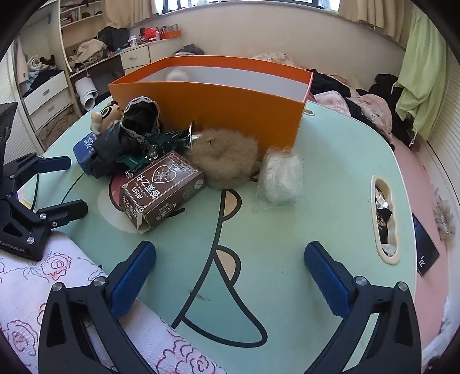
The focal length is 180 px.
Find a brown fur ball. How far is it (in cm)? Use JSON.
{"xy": [226, 155], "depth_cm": 12.8}
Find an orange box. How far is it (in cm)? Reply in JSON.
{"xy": [258, 99], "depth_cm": 10.8}
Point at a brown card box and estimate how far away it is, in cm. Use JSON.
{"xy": [155, 192], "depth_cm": 11.5}
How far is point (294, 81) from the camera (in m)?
0.176
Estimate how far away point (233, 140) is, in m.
0.131
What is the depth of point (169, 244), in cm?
11.3
